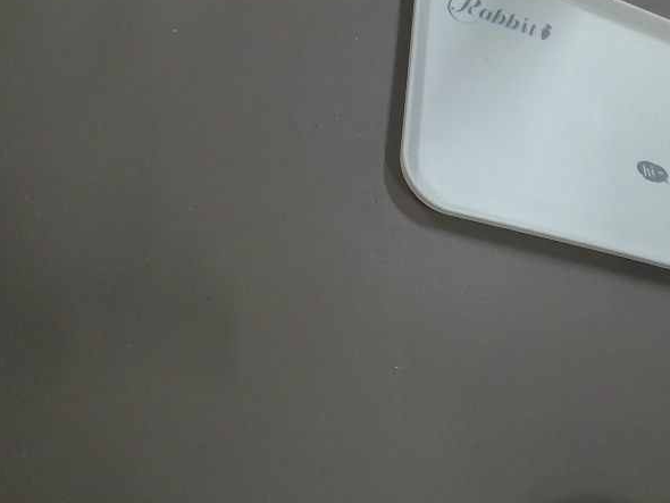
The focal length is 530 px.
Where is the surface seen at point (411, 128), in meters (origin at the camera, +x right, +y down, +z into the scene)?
(0.050, -0.080, 0.348)

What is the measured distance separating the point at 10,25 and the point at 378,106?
22.0 centimetres

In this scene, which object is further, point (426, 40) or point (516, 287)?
point (426, 40)

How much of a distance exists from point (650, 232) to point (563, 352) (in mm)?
123

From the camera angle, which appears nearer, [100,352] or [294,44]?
[100,352]

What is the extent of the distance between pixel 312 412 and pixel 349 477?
0.123 ft

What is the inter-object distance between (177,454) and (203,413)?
0.022 metres

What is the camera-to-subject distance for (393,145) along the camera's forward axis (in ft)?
1.129

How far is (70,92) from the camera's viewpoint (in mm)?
291

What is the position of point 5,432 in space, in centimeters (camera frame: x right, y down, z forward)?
(-14.9, 8.2, 23.3)

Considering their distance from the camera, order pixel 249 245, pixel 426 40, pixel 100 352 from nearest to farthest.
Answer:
pixel 100 352 < pixel 249 245 < pixel 426 40

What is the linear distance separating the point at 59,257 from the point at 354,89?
0.205 meters

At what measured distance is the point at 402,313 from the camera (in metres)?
0.309

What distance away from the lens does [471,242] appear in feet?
1.111

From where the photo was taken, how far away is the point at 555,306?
1.124ft

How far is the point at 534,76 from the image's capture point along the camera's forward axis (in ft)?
1.309

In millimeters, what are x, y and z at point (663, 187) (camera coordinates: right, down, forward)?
(248, -48, 402)

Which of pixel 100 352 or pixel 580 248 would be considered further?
pixel 580 248

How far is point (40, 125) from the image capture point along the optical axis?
0.281 meters

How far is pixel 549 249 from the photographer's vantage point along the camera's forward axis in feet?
1.164

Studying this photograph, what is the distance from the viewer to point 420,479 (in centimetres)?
28.2

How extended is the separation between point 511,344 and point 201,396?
186 millimetres

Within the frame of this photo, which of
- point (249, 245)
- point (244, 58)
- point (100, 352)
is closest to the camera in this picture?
point (100, 352)
